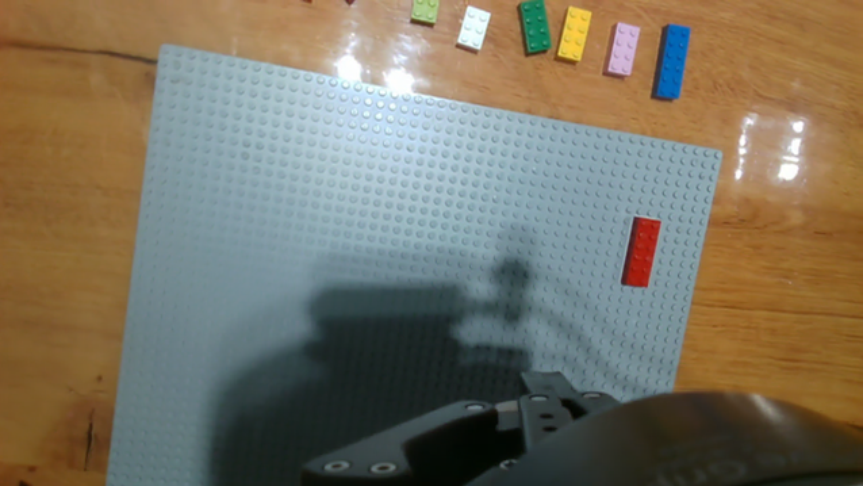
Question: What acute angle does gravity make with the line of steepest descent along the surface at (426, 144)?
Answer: 89 deg

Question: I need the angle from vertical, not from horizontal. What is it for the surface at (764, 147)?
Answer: 90 deg

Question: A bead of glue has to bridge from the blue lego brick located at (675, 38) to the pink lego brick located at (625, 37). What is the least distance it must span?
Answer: 0.018 m

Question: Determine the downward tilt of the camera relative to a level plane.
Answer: 81 deg

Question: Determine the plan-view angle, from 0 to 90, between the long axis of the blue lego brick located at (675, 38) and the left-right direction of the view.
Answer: 84 deg

